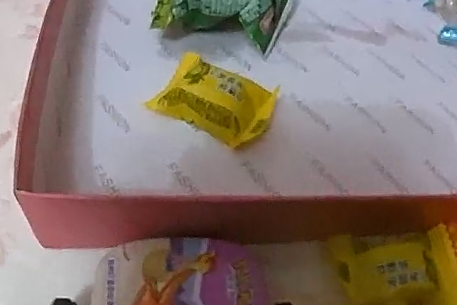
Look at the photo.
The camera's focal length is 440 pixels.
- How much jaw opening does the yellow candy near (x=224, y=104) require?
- Roughly 2.4 cm.
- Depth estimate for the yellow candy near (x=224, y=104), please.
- Roughly 15.1 cm.
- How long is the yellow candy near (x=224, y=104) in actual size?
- Roughly 4.0 cm.
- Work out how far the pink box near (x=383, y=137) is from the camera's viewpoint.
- Roughly 16.8 cm.
